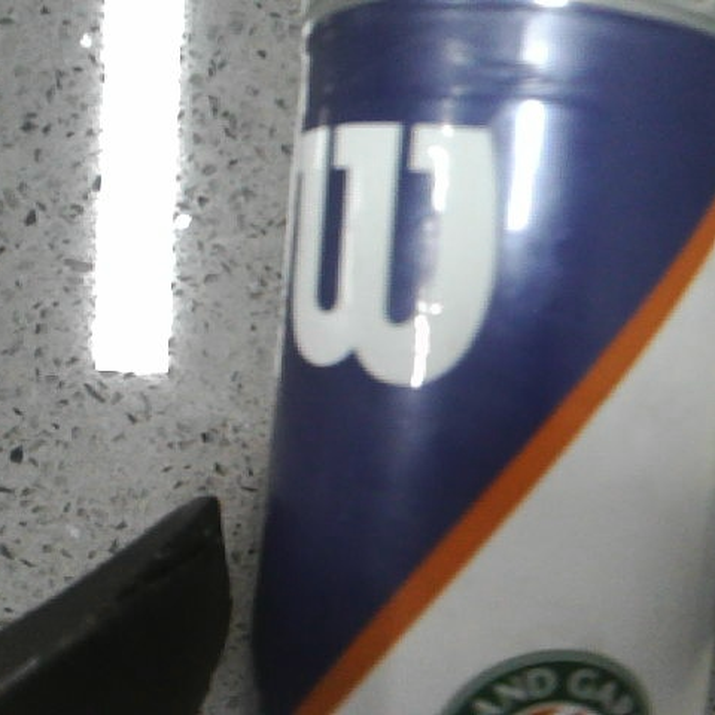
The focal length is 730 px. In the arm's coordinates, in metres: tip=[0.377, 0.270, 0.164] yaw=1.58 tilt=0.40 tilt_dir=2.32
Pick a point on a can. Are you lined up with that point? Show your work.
Can: at (535, 179)
Where the gripper would land: (481, 541)
Error right in the image ~ -0.002 m
Error up in the image ~ 0.053 m
Image right, in the arm's axes = (cos(yaw), sin(yaw)) = (cos(1.58), sin(1.58)) = (-0.009, 1.000)
Image up, in the arm's axes = (-sin(yaw), cos(yaw)) = (-1.000, -0.009)
Move = error right * image right + error up * image up = -0.002 * (-0.009, 1.000) + 0.053 * (-1.000, -0.009) = (-0.053, -0.002) m
New position = tip + move = (0.377, 0.270) + (-0.053, -0.002) = (0.324, 0.268) m
Distance to move = sqrt((-0.053)**2 + (-0.002)**2) = 0.053 m
Lined up (within 0.02 m)? 0.053 >= 0.02, so no
